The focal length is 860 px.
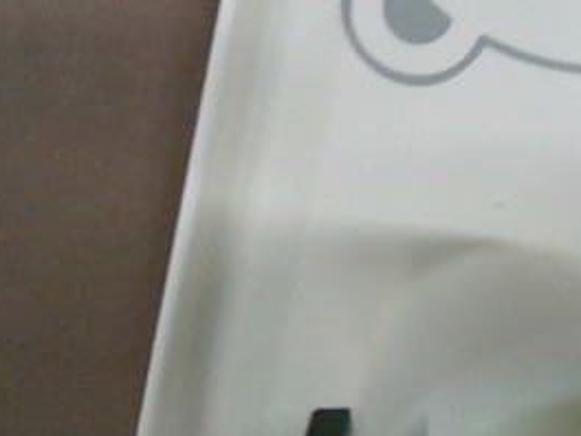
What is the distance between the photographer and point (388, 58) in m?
0.180

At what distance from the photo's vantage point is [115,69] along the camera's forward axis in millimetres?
189

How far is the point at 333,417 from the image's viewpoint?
16.2cm

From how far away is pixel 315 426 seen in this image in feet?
0.519

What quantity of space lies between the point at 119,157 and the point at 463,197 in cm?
7.5

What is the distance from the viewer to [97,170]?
0.192 meters

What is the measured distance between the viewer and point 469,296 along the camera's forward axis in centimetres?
18.4

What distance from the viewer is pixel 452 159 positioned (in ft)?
0.597

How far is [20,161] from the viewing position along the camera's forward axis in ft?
0.635

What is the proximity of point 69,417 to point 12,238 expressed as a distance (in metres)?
0.041

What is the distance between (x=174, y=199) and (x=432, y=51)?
0.064 meters

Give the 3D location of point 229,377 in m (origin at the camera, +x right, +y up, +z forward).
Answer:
(-0.012, -0.034, 0.192)

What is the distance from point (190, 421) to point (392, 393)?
0.051 meters

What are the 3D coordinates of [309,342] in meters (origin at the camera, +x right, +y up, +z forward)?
(0.005, -0.027, 0.190)

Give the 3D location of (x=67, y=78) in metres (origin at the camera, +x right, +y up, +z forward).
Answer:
(-0.047, 0.030, 0.190)

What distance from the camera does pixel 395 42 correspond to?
17.9 centimetres

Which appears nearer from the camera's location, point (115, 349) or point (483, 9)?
point (483, 9)

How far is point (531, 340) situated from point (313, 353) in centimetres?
5.4

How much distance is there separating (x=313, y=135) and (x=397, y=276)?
3.6 centimetres

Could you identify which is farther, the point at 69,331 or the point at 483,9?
the point at 69,331
